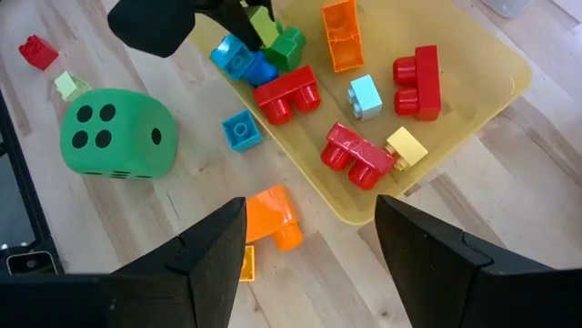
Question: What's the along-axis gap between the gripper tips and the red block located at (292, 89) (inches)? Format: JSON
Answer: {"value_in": 7.9}

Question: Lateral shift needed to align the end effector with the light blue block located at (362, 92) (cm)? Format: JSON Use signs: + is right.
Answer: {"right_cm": 5.6}

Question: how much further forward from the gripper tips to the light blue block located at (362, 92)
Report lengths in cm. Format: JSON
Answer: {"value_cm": 18.7}

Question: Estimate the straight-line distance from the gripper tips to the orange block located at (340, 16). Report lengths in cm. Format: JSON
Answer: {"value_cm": 23.3}

